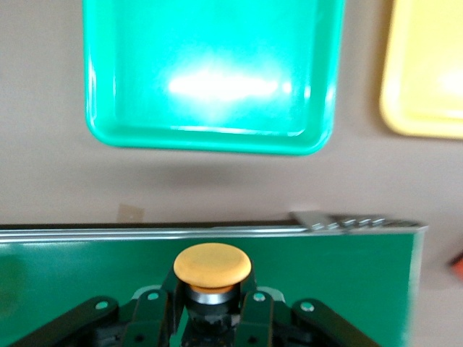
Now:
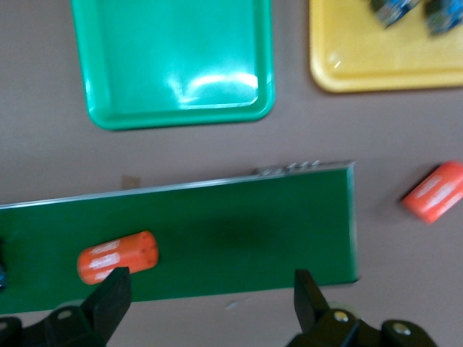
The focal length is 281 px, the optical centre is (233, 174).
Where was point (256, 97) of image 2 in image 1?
[307, 127]
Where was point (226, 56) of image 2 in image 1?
[275, 72]
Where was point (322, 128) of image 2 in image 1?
[376, 172]
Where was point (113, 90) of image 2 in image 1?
[123, 95]
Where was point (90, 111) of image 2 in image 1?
[91, 120]
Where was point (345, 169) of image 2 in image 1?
[413, 233]
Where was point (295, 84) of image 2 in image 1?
[353, 116]
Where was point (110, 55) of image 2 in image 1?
[124, 48]
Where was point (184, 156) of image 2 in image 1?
[205, 188]
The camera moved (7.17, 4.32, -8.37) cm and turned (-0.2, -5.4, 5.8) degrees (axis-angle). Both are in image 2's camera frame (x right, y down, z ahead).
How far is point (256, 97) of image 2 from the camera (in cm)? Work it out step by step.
Match in image 1: (307, 127)
Lens distortion: small
Corrected for the turn = (307, 127) rotated by (0.2, 5.4, -5.8) degrees = (331, 116)
Shift in x = 331 - 256 = 75 px
Pixels from centre = 331 - 233 = 98 px
Depth = (focal length * move right - pixels from centre * move ahead) / shift = (281 * 7.17 - 98 * (-8.37)) / 75 = (2014.77 - (-820.26)) / 75 = 2835.03 / 75 = 37.8 cm
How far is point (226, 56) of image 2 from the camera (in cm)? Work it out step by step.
Match in image 1: (275, 72)
Lens distortion: small
Corrected for the turn = (275, 72) rotated by (0.2, 5.4, -5.8) degrees = (292, 64)
Shift in x = 292 - 226 = 66 px
Pixels from centre = 292 - 233 = 59 px
Depth = (focal length * move right - pixels from centre * move ahead) / shift = (281 * 7.17 - 59 * (-8.37)) / 66 = (2014.77 - (-493.83)) / 66 = 2508.6 / 66 = 38.0 cm
